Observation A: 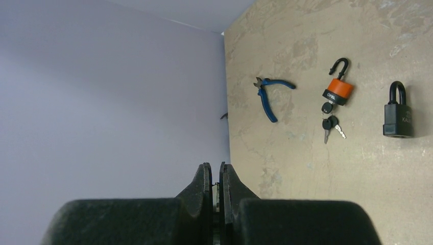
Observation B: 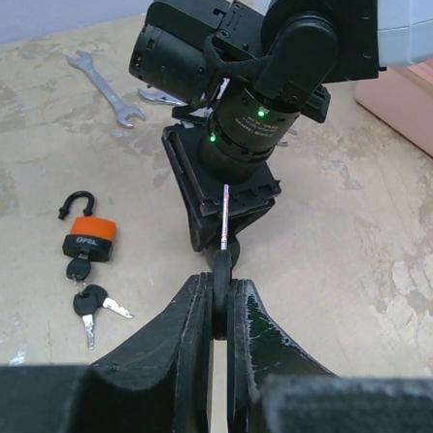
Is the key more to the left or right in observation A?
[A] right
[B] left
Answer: [A]
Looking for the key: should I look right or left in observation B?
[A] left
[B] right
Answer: [A]
